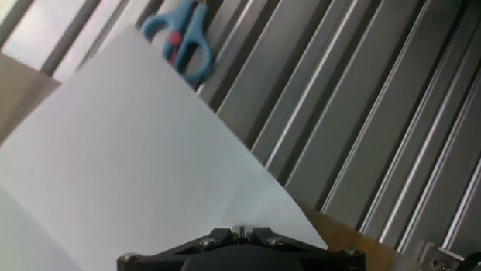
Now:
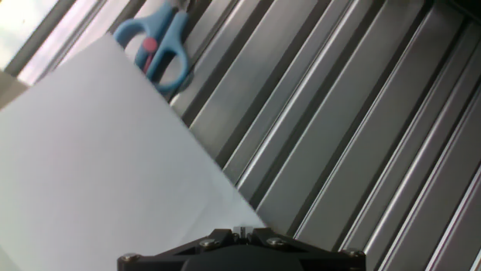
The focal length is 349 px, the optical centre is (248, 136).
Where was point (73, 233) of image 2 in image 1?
[109, 218]
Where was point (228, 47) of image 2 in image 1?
[247, 38]
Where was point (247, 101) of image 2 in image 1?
[266, 88]
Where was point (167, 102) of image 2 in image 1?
[194, 90]
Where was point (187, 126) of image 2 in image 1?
[214, 111]
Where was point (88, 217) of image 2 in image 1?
[123, 203]
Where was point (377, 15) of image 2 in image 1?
[382, 5]
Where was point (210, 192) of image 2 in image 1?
[236, 175]
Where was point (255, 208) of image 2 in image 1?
[278, 188]
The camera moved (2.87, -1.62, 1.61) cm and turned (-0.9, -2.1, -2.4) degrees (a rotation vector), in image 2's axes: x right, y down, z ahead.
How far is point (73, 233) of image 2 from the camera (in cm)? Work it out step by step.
Same point in image 1: (109, 218)
Lens distortion: small
With the camera's turn undone = (109, 218) rotated by (0.9, 2.1, 2.4) degrees = (121, 206)
Disparity in x = 121 - 73 = 48 px
Pixels from centre = 121 - 248 = -127 px
Depth = (focal length * move right - pixels from centre * move ahead) / disparity = (349 * 2.87 - (-127) * 1.61) / 48 = (1001.63 - (-204.47)) / 48 = 1206.1 / 48 = 25.1 cm
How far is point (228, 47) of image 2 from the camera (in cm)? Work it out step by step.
Same point in image 1: (247, 38)
Lens distortion: small
With the camera's turn undone = (247, 38) rotated by (0.9, 2.1, 2.4) degrees = (264, 32)
Disparity in x = 264 - 228 = 36 px
Pixels from centre = 264 - 248 = 16 px
Depth = (focal length * move right - pixels from centre * move ahead) / disparity = (349 * 2.87 - 16 * 1.61) / 36 = (1001.63 - 25.76) / 36 = 975.87 / 36 = 27.1 cm
